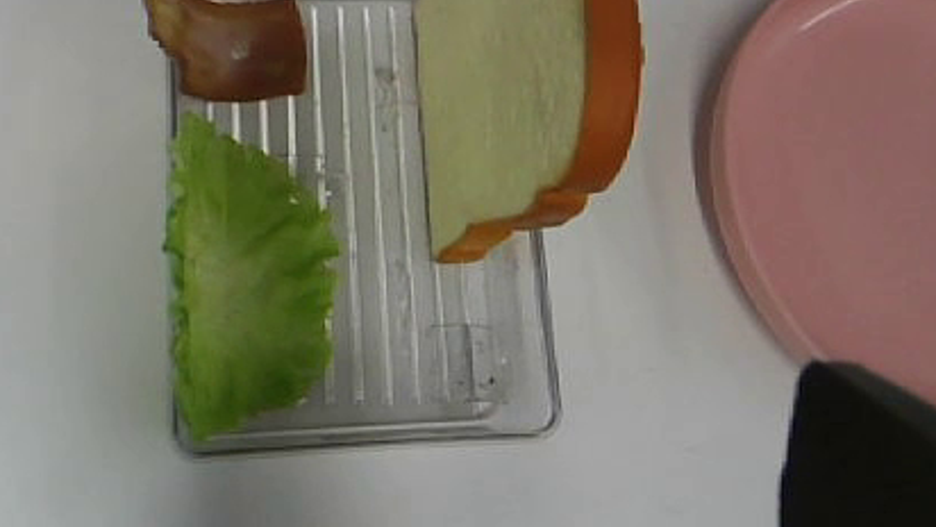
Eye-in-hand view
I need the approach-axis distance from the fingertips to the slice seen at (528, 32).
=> Counting only the direction the gripper points, the slice seen at (528, 32) is ahead of the jaw tips by 251 mm.
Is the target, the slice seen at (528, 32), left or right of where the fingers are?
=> In this image, the slice seen at (528, 32) sits on the gripper's right.
